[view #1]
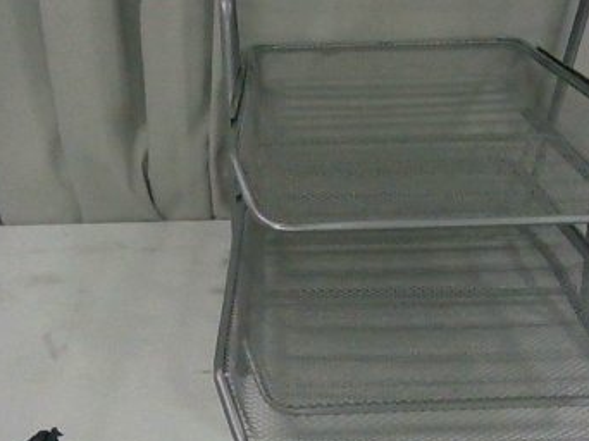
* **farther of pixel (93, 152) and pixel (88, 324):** Pixel (93, 152)
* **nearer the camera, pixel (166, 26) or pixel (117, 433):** Pixel (117, 433)
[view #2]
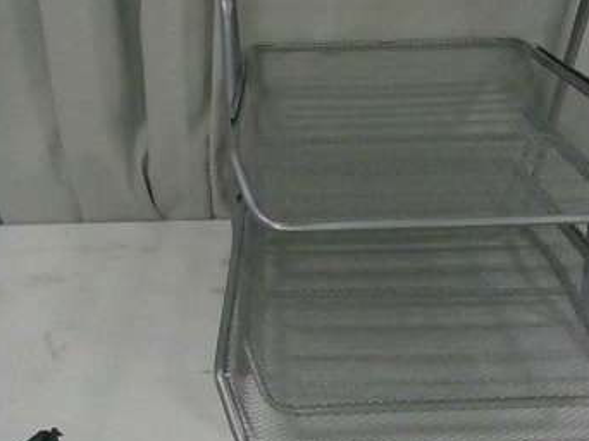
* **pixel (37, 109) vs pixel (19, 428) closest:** Pixel (19, 428)
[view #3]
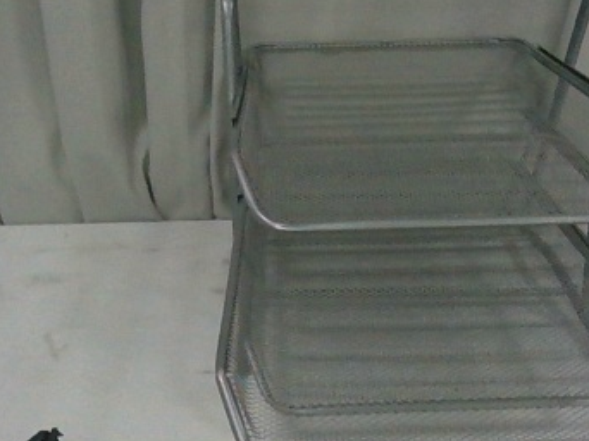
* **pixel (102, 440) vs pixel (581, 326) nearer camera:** Pixel (102, 440)
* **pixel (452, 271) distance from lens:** 64.3 cm
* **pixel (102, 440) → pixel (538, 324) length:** 35.8 cm
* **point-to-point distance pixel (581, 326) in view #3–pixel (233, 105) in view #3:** 33.2 cm
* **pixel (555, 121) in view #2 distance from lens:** 63.0 cm
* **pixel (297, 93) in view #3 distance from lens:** 74.5 cm
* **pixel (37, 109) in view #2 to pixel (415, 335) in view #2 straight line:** 42.6 cm
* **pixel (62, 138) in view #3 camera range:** 68.3 cm
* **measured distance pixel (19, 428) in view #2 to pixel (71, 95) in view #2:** 32.5 cm
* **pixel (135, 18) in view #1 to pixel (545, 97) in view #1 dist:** 39.2 cm
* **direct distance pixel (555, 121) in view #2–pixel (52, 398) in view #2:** 48.7 cm
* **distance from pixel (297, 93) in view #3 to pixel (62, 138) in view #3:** 24.7 cm
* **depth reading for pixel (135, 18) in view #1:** 64.2 cm
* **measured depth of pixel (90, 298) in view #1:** 61.6 cm
